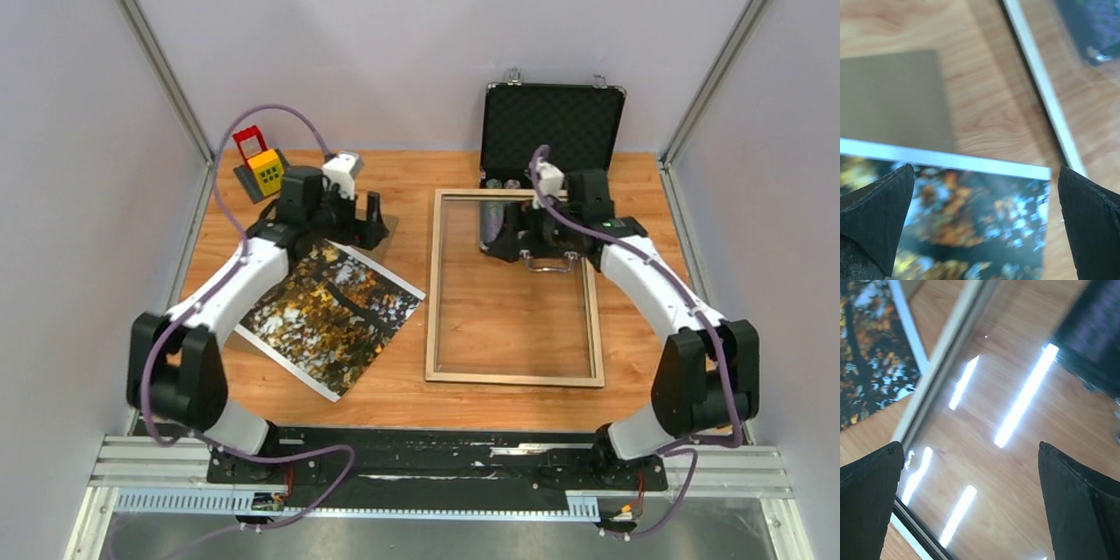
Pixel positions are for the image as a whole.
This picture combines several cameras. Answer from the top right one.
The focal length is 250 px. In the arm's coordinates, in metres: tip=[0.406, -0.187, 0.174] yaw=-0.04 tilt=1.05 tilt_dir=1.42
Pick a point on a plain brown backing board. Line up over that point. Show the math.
Plain brown backing board: pixel (840, 99)
Spot straight below the gripper: (957, 175)
Offset right in the image ≈ -0.139 m
Offset up in the image ≈ 0.086 m
Image right, in the arm's axes = (cos(yaw), sin(yaw)) = (cos(-0.04), sin(-0.04)) = (0.999, -0.040)
Image up, in the arm's axes = (-sin(yaw), cos(yaw)) = (0.040, 0.999)
Move = offset right × image right + offset up × image up = -0.139 × (0.999, -0.040) + 0.086 × (0.040, 0.999) = (-0.135, 0.091) m
Goal = tip + move = (0.406, -0.187) + (-0.135, 0.091) = (0.271, -0.096) m
Distance to move = √((-0.135)² + 0.091²) = 0.163 m
Lined up to begin with (within 0.02 m)? 0.163 ≥ 0.02, so no
